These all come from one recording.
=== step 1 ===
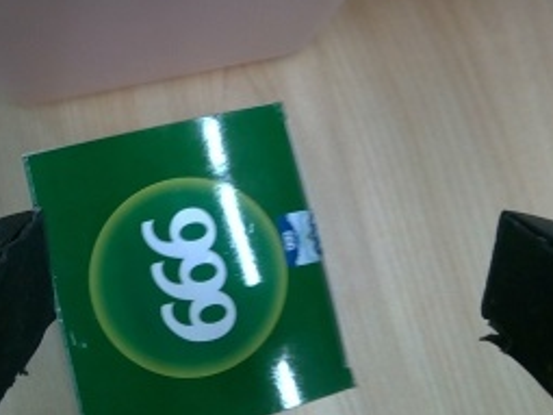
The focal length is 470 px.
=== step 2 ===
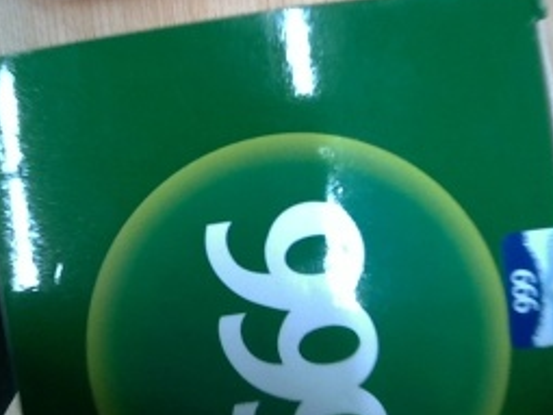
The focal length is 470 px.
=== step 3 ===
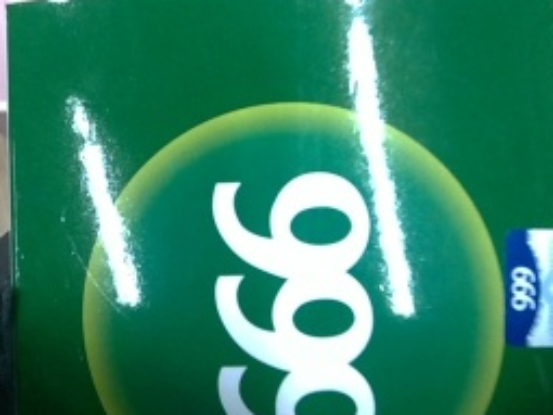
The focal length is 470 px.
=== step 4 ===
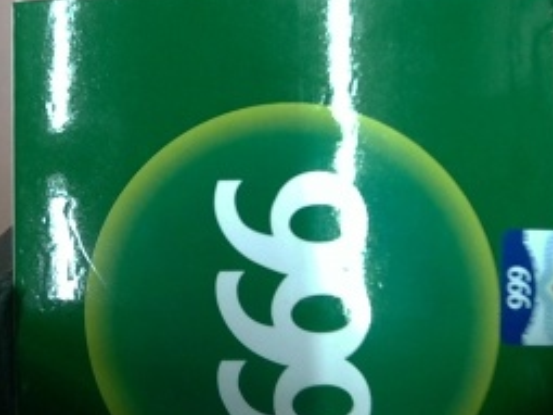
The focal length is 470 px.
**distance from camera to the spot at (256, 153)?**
approximately 64 millimeters

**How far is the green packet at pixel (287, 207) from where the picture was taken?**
approximately 65 millimeters

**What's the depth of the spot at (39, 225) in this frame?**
approximately 64 millimeters

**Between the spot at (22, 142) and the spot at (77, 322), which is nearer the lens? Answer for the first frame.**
the spot at (77, 322)

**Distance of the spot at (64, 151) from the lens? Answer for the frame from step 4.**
approximately 63 millimeters

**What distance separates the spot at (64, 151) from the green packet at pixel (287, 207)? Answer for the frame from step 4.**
approximately 32 millimeters

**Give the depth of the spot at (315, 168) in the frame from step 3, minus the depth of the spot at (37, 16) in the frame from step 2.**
-68 millimeters

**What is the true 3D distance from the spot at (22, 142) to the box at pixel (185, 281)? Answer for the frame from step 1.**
approximately 120 millimeters

